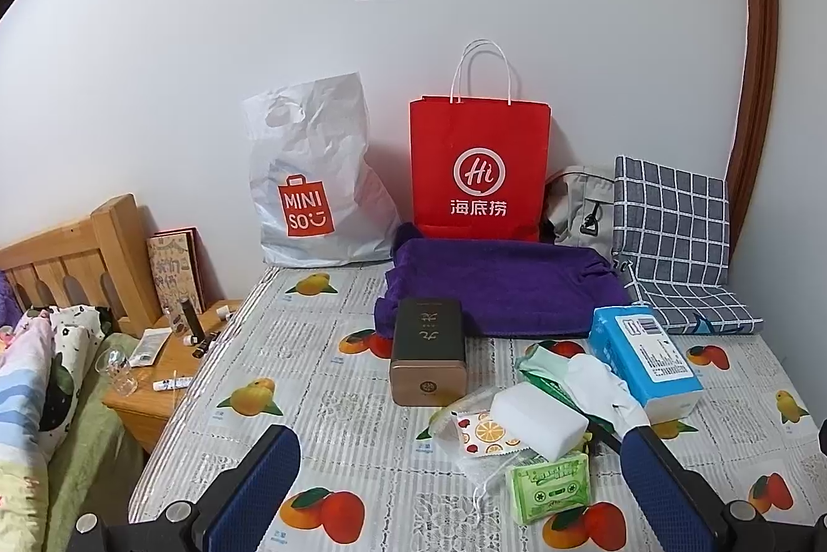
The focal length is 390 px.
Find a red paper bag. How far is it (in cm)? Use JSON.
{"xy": [479, 154], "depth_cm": 58.7}
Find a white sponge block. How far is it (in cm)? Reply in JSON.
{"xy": [524, 410], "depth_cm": 33.5}
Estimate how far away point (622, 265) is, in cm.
60.3
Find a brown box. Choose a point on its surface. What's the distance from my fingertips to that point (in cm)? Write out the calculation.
Where the fingertips would meet: pixel (460, 419), depth ≈ 13.1 cm
Brown box: pixel (427, 374), depth ≈ 39.4 cm
Forward = object depth − fingertip depth = 39.4 − 13.1 = 26.3 cm
Right of the fingertips ≈ -3.5 cm
Down from the fingertips ≈ 2.2 cm
Distance = √(forward² + right² + down²) = √(26.3² + (-3.5)² + 2.2²) = 26.6 cm
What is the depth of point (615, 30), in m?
0.540
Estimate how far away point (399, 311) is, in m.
0.457
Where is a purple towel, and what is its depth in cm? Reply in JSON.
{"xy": [511, 286], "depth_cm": 60.9}
